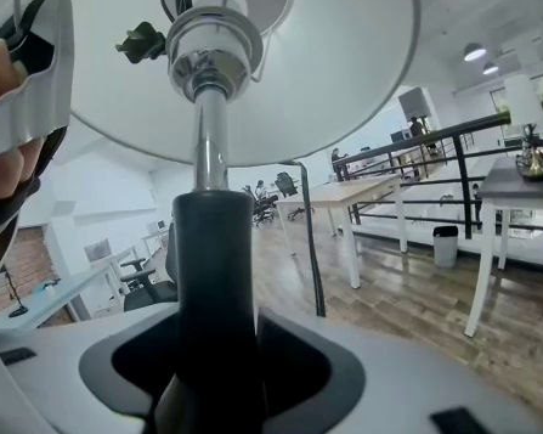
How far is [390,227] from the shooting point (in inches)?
83.40

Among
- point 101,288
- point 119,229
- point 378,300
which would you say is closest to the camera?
point 378,300

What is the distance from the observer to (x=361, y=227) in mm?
2438

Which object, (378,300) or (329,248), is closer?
(378,300)

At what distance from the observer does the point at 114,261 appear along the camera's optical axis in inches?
68.57

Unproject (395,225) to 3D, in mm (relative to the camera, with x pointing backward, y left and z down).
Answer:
(-2139, -1517, 109)

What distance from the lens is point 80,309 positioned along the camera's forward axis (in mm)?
1246

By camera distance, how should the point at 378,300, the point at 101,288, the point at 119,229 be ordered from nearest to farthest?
the point at 378,300, the point at 101,288, the point at 119,229

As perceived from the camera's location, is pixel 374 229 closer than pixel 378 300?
No

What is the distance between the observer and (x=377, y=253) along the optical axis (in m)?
1.846

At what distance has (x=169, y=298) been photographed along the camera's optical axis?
47.08 inches

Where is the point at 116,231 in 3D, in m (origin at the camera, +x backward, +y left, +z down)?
(-2.726, 2.954, 0.317)

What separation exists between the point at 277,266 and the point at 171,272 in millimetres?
1291

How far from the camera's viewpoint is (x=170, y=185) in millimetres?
5068

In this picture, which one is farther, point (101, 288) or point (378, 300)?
point (101, 288)

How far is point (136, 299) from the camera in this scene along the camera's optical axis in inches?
46.19

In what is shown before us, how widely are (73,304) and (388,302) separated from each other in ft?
9.909

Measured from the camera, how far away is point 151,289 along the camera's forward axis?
0.989 m

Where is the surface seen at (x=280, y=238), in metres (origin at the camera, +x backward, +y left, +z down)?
(-3.299, -0.156, 0.388)

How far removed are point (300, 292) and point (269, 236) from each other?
6.575 ft

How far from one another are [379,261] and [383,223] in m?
0.841

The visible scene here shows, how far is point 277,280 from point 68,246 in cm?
257.3

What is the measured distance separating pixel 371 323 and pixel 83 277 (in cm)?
229.8
